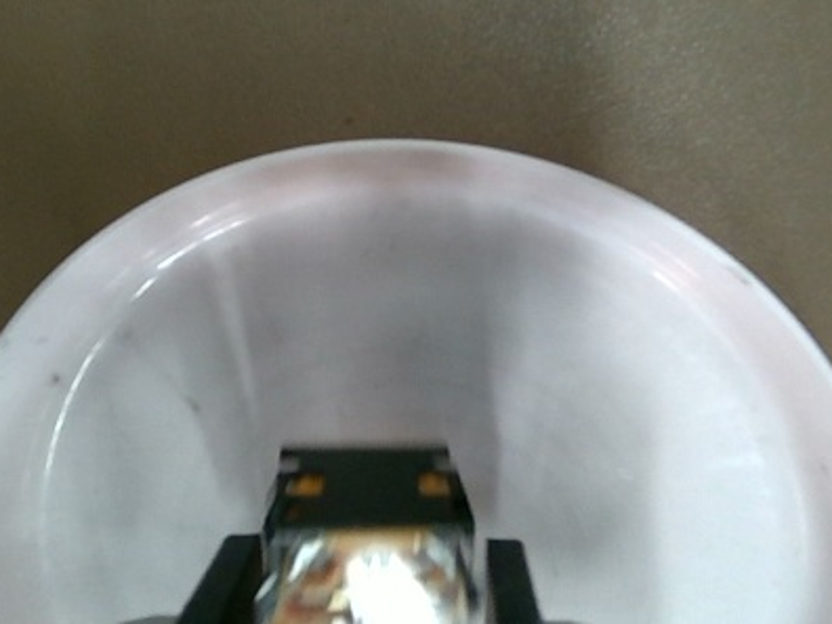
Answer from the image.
Prompt: How far is the tiny orange-bodied push-button switch at (368, 593) from the end of the gripper fingers, in cm?
Response: 4.3 cm

